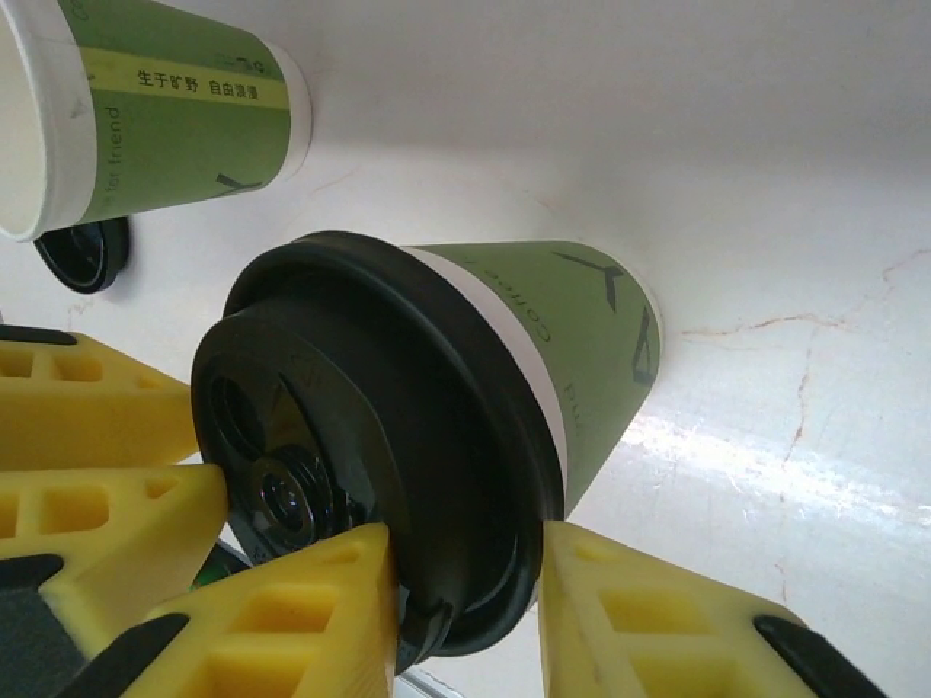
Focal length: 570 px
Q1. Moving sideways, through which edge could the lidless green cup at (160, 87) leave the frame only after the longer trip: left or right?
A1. right

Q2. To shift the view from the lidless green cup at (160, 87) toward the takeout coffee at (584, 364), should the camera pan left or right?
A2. right

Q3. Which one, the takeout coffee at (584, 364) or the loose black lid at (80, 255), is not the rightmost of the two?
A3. the loose black lid

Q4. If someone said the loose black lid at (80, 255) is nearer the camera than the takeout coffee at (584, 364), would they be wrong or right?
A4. wrong

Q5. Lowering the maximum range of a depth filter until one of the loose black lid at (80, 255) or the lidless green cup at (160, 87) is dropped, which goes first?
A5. the loose black lid

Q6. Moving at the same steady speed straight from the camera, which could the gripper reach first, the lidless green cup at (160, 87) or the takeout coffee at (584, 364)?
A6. the takeout coffee

